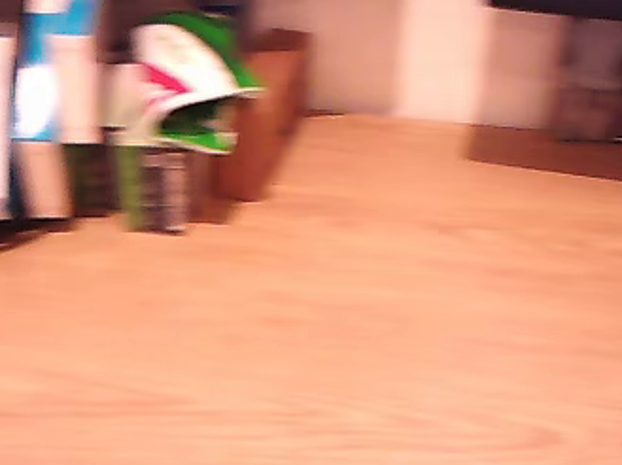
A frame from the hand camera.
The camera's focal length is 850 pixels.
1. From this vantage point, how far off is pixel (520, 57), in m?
Pixel (520, 57) sits about 0.586 metres away.
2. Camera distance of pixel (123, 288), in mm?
About 397 millimetres.
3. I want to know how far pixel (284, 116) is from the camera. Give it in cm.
I'd estimate 52.5 centimetres.
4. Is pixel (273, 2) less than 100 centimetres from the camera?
yes
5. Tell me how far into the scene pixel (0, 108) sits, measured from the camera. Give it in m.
Approximately 0.432 metres.
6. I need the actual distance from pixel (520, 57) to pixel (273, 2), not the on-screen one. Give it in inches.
Estimated: 6.7 inches.
